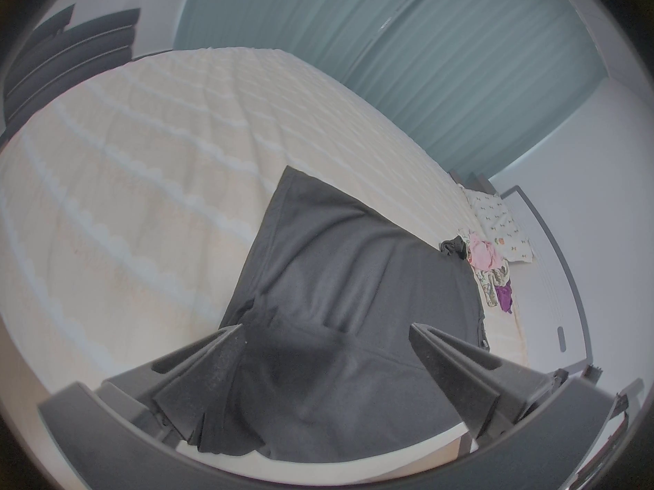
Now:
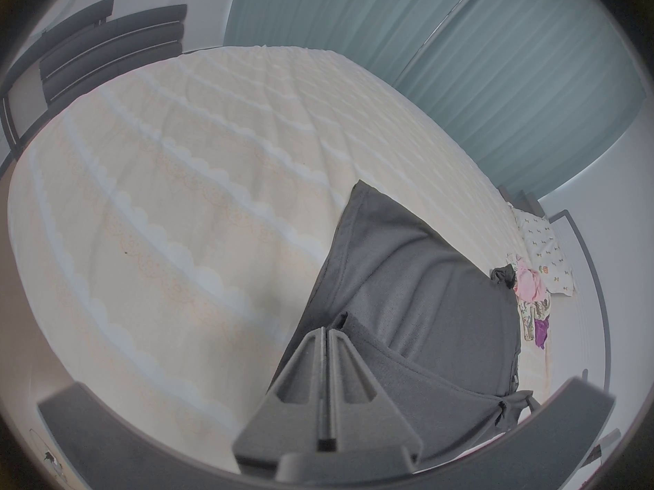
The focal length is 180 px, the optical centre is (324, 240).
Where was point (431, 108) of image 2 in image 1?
[380, 100]
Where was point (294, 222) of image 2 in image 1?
[223, 209]
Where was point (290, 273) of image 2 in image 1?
[219, 255]
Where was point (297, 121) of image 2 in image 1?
[231, 118]
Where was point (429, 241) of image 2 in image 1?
[367, 219]
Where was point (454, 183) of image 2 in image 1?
[398, 167]
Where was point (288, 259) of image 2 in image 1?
[217, 242]
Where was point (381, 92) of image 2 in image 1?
[326, 87]
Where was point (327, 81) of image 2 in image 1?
[269, 78]
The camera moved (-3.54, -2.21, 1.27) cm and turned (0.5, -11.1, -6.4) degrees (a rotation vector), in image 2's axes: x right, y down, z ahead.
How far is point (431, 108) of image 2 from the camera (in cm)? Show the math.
In image 1: (380, 100)
Lens distortion: too large to triangulate
Depth by eye: about 102.5 cm
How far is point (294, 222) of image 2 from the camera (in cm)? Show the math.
In image 1: (223, 209)
Lens distortion: too large to triangulate
Depth by eye: about 17.3 cm
